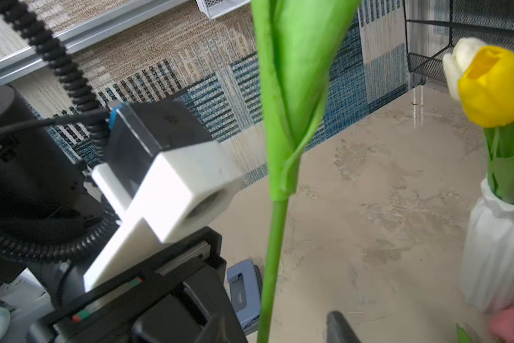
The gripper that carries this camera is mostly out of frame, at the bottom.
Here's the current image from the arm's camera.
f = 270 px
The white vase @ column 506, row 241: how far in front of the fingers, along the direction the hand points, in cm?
13 centimeters
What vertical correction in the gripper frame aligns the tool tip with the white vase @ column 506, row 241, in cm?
Down 7 centimeters
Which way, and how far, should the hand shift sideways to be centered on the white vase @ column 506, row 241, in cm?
Right 21 centimeters
